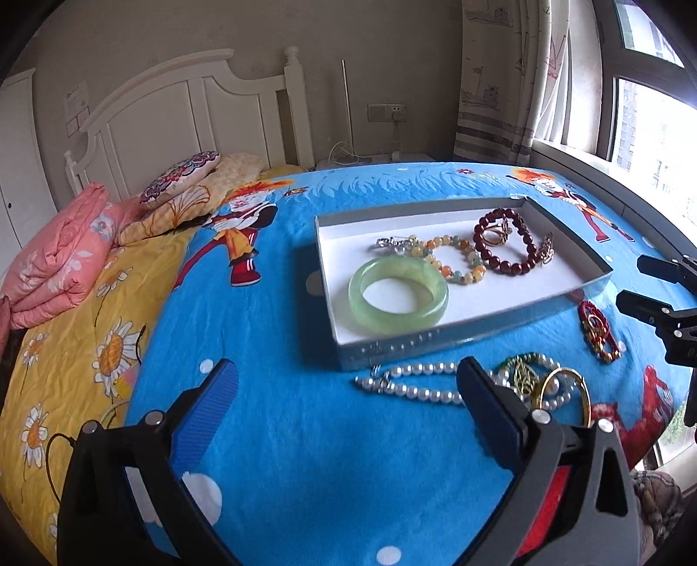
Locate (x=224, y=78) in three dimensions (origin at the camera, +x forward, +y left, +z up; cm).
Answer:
(79.6, 52.7, 89.0)

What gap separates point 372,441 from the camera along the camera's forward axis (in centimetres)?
13.6

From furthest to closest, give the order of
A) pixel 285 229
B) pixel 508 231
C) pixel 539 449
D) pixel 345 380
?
pixel 285 229 > pixel 508 231 > pixel 345 380 > pixel 539 449

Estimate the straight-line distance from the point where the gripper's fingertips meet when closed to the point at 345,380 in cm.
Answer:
4.7

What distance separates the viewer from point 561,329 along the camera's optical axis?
0.17 meters

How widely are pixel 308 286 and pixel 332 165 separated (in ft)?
3.05

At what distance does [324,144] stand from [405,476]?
1.21 meters

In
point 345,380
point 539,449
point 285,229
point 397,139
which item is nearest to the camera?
point 539,449

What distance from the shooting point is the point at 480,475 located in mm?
110

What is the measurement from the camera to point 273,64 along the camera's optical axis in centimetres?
80.6

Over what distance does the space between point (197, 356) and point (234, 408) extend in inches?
2.45

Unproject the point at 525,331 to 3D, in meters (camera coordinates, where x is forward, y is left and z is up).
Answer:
(0.180, -0.142, -0.036)

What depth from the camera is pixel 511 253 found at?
9.91 inches

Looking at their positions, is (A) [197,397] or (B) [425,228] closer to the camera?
(A) [197,397]

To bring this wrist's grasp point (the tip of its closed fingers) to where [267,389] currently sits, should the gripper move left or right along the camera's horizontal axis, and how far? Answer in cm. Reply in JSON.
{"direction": "left", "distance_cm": 5.4}

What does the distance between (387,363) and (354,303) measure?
0.05 metres

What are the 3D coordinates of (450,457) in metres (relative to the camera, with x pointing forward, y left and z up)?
(0.122, -0.059, -0.097)

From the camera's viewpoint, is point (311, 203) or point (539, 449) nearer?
point (539, 449)

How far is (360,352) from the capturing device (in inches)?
6.20

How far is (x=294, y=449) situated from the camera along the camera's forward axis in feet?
0.44

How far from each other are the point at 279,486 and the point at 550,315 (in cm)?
24.0

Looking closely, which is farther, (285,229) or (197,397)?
(285,229)

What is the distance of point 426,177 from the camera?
1.433 feet

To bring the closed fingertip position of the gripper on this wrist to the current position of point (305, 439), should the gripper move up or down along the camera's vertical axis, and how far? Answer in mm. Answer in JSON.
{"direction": "down", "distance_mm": 56}

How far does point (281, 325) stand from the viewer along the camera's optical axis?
209 mm

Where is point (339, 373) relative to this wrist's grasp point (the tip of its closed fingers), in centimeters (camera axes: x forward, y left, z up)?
(4.3, 0.5, -2.3)

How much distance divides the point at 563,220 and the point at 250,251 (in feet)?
1.49
